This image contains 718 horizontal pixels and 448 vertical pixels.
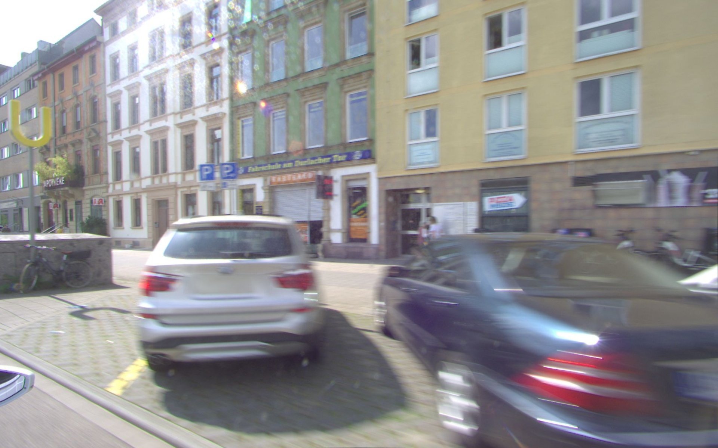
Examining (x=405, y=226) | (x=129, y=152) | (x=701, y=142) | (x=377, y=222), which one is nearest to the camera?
(x=701, y=142)

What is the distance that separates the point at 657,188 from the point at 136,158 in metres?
29.3

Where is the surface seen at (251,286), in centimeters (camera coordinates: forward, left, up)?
(341, 101, -49)

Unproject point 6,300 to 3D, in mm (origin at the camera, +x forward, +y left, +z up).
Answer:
(7596, 7310, -1395)

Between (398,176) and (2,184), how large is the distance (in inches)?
1982

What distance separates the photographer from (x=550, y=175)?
38.8 feet

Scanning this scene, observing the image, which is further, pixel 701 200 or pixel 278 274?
pixel 701 200

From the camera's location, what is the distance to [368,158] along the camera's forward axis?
15271 mm

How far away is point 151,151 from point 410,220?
1827cm

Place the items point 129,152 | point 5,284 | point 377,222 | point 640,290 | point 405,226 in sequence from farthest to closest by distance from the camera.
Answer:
point 129,152 → point 405,226 → point 377,222 → point 5,284 → point 640,290

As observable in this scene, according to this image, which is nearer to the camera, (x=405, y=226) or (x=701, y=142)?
(x=701, y=142)

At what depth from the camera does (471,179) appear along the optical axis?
43.3ft

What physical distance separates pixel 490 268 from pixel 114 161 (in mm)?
31947

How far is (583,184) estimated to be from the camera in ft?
37.3

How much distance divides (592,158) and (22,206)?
165 ft

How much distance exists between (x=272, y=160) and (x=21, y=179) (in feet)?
120

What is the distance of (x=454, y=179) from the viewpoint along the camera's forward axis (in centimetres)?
1350

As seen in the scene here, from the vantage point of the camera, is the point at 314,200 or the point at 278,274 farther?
the point at 314,200

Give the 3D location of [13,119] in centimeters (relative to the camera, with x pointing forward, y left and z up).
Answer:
(879, 829, 257)

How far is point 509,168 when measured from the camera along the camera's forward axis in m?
12.5

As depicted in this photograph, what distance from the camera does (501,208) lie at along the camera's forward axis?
12.7 m

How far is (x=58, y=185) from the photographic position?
3061cm

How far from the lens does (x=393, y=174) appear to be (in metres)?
14.7
